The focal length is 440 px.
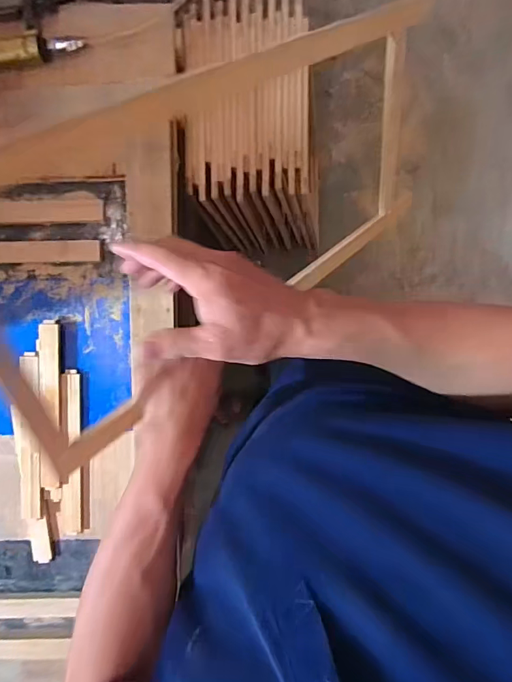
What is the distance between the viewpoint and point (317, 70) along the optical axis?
4.495 feet

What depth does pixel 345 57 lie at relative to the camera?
4.503 feet

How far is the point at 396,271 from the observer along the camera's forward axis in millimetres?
1504

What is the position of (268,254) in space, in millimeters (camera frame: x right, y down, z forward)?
(18, -156, 797)

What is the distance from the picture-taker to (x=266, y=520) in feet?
1.075

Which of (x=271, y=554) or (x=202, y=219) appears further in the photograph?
(x=202, y=219)

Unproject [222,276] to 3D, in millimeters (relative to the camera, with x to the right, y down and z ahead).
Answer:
(-25, -46, 306)

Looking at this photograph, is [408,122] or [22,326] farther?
[408,122]

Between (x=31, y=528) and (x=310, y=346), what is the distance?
55.8cm

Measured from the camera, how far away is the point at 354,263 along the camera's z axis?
4.951ft

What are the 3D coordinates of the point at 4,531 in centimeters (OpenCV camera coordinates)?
(-39.6, 29.9, 65.3)

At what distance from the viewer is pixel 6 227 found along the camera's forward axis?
24.58 inches

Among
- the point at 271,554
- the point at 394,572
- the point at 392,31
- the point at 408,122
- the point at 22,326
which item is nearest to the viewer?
the point at 394,572

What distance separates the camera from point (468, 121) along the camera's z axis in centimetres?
140.0

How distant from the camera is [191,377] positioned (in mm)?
442

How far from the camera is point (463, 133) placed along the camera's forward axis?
4.629ft

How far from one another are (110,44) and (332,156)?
3.036 ft

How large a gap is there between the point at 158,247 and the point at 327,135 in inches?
51.36

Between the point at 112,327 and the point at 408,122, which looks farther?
the point at 408,122

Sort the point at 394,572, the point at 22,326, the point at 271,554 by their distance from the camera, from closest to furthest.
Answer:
the point at 394,572
the point at 271,554
the point at 22,326

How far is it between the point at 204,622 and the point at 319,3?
67.79 inches

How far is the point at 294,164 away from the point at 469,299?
92.2 cm

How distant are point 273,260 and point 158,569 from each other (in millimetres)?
556
